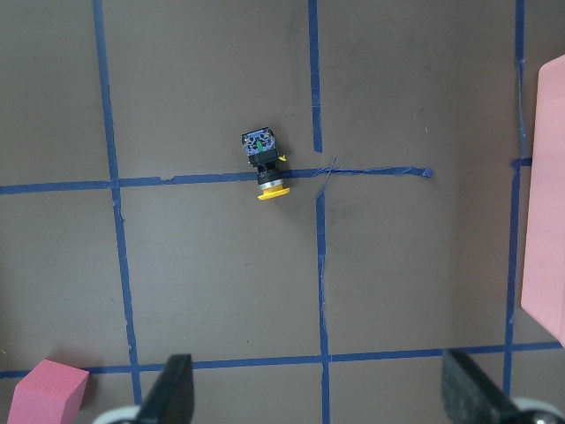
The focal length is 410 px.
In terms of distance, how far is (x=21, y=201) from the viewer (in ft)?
1.600

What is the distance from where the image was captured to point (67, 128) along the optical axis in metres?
0.475

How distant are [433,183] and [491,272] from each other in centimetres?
13.5

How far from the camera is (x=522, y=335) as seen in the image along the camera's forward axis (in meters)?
0.518

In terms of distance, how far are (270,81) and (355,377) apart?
1.249 feet

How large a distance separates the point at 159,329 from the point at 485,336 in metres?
0.412

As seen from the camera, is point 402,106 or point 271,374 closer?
point 402,106

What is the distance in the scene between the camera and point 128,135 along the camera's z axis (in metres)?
0.477

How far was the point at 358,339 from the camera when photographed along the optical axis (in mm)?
517

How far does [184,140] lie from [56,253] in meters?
0.210

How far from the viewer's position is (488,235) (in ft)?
1.636

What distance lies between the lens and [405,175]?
0.487m

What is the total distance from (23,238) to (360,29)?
468 mm

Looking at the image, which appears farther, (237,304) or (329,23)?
(237,304)

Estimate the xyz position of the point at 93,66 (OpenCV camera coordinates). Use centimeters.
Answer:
(-21.7, -16.7, 46.5)

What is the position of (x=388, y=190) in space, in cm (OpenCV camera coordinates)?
(12.6, -2.8, 49.0)

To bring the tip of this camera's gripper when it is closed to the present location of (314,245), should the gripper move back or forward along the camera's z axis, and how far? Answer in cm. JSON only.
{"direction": "forward", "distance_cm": 33.9}

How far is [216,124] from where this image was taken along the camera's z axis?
0.477 meters

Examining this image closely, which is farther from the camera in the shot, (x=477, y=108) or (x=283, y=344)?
(x=283, y=344)

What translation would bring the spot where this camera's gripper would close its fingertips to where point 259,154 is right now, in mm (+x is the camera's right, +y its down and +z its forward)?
(-39, -123, 293)

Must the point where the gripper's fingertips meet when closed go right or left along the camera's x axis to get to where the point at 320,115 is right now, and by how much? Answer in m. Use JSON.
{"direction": "right", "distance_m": 0.031}

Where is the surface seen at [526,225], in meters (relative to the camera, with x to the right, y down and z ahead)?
(0.295, 0.015, 0.497)

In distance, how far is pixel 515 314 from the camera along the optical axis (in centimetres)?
51.4

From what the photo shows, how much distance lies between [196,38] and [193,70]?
0.114ft

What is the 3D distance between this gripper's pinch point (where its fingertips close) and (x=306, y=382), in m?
0.398
